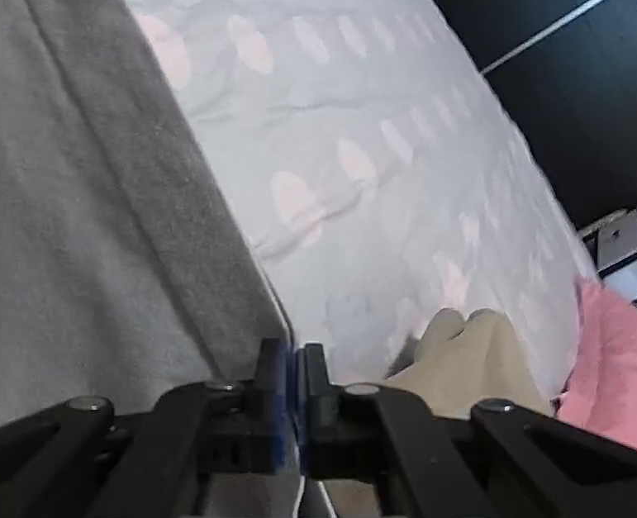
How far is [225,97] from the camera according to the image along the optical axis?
0.485 metres

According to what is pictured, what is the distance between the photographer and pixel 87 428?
0.079 metres

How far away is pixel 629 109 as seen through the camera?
2.042 meters

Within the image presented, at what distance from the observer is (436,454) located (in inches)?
2.99

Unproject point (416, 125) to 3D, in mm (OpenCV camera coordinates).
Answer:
(133, -178, 806)

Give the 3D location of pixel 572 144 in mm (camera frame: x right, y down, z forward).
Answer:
(964, -421, 2163)

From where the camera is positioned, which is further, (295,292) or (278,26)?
(278,26)

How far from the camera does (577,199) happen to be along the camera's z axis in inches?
87.27

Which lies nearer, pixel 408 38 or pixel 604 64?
pixel 408 38

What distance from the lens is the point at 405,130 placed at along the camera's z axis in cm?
76.1

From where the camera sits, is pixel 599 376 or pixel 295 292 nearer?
pixel 295 292

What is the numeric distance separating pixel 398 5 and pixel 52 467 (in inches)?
42.93

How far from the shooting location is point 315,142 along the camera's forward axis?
0.564m

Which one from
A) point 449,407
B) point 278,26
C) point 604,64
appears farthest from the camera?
point 604,64

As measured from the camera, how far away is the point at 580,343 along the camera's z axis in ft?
3.250

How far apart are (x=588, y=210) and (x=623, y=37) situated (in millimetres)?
674

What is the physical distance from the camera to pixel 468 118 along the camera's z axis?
102.6 cm

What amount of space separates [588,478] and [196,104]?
42.5cm

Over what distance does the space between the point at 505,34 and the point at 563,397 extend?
1733mm

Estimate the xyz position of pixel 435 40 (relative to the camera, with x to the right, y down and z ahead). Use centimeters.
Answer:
(22.5, -41.1, 109.9)

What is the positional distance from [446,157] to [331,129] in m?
0.283

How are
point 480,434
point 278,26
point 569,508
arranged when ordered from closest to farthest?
point 569,508 < point 480,434 < point 278,26

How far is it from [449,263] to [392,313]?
0.577 feet
